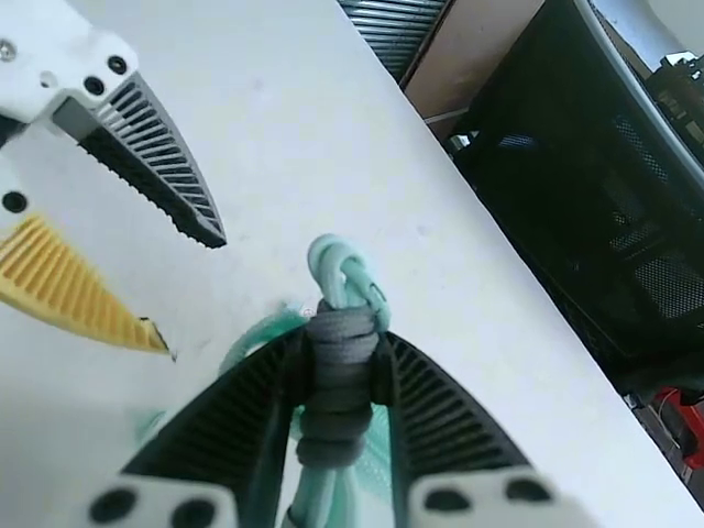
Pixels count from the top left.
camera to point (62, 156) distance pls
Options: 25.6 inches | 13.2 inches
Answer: 13.2 inches
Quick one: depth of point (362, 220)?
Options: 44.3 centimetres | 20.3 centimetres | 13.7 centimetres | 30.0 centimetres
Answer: 44.3 centimetres
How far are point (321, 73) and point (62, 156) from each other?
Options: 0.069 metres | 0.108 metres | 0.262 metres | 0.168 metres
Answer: 0.262 metres
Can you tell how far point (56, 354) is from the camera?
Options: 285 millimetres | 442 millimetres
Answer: 285 millimetres
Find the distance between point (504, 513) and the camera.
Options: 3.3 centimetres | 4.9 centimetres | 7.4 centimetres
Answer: 7.4 centimetres
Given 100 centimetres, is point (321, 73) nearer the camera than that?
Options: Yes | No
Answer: Yes
